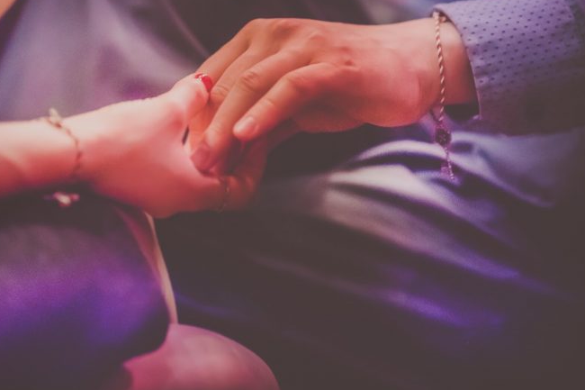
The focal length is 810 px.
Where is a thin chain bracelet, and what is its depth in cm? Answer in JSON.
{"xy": [440, 108], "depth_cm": 47.5}
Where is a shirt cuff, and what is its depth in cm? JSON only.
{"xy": [523, 58], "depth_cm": 47.6}
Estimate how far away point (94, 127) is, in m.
0.415
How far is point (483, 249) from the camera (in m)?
0.470
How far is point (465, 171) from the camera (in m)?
0.488
